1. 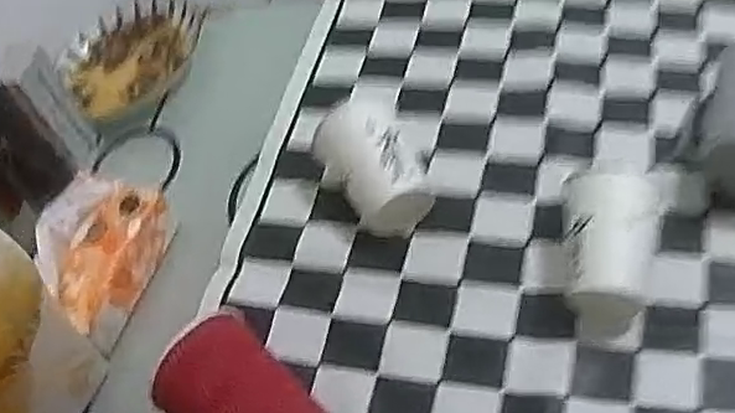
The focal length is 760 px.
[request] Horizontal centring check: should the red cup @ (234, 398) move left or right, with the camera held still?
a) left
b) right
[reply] b
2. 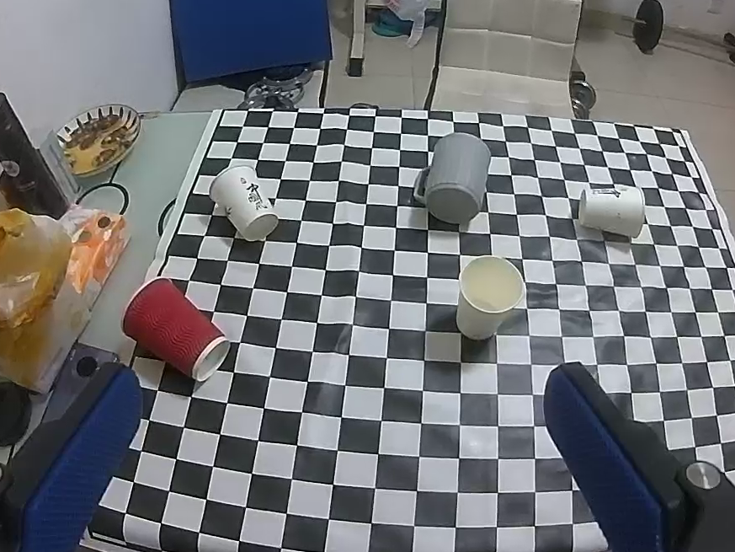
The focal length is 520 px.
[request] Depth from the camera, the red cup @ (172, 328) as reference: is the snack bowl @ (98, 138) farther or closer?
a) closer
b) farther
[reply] b
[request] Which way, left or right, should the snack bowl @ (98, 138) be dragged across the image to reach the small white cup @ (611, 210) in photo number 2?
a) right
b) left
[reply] a
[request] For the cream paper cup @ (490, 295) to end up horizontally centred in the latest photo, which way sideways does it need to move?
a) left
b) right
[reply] a
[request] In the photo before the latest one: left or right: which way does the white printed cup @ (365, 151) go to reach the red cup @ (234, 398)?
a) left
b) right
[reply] a
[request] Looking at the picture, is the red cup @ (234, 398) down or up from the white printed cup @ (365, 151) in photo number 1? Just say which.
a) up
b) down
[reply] b
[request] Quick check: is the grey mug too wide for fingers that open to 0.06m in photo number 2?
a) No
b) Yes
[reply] b
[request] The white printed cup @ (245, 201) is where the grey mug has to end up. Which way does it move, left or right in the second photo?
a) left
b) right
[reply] a
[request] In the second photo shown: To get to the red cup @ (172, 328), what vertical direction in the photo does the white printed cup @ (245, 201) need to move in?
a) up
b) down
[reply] b
